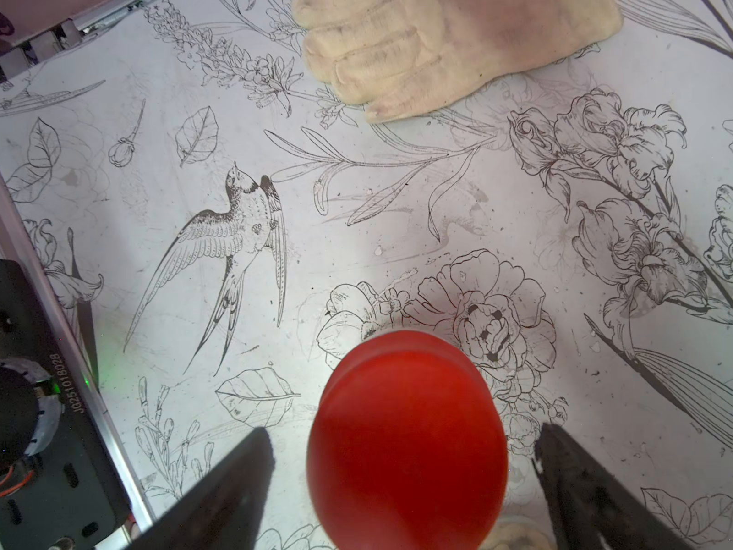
### Tell me how far into the scene the round red lid at x=405, y=453 sits, measured from the camera. Give it in metres. Digits only.
0.095

